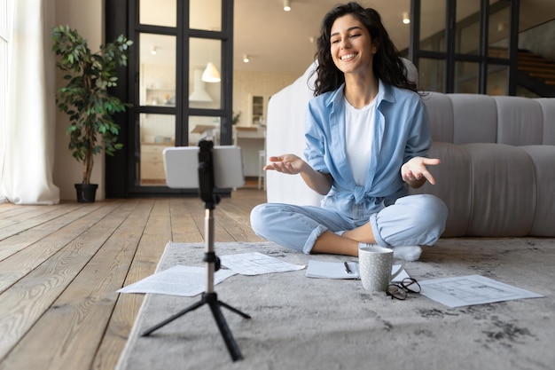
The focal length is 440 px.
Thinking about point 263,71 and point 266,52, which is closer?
point 266,52

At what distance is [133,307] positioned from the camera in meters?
1.01

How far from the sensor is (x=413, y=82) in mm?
1862

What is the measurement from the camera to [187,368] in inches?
27.9

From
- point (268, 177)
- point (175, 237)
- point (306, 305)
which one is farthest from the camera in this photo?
point (268, 177)

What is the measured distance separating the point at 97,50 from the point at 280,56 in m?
4.98

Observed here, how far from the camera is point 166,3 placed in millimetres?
4312

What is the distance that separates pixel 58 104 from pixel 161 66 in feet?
3.42

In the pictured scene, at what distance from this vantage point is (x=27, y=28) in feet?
11.2

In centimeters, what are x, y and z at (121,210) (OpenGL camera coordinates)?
(-111, -18, -311)

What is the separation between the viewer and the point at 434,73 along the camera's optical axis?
4809 millimetres

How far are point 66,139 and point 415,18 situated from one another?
144 inches

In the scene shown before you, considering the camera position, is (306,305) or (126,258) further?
(126,258)

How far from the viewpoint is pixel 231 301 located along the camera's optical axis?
104 cm

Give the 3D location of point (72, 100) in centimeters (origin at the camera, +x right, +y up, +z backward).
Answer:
(-173, 71, -369)

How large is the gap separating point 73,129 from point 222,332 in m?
3.31

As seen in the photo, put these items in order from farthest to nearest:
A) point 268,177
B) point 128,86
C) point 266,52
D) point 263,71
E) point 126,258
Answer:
1. point 263,71
2. point 266,52
3. point 128,86
4. point 268,177
5. point 126,258

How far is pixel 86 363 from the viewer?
74cm

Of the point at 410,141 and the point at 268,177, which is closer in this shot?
the point at 410,141

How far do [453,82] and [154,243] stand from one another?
408 centimetres

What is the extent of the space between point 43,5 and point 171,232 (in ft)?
8.34

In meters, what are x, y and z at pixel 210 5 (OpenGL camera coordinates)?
(-0.69, 1.83, -4.47)

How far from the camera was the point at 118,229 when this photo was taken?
2.21 metres
